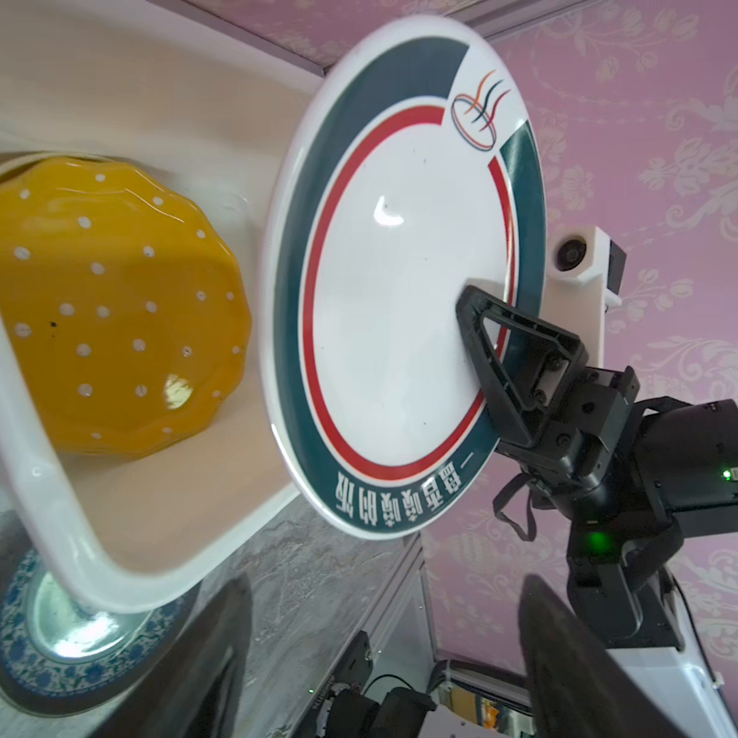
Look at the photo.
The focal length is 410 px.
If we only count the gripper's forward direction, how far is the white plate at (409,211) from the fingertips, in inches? 4.2 in
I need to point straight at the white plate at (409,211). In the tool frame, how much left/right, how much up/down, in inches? Right by 0.4 in, then up by 2.5 in
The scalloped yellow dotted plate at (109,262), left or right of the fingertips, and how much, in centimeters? Left by 19.7 cm
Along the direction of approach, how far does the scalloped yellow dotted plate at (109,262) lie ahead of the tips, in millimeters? 241 mm
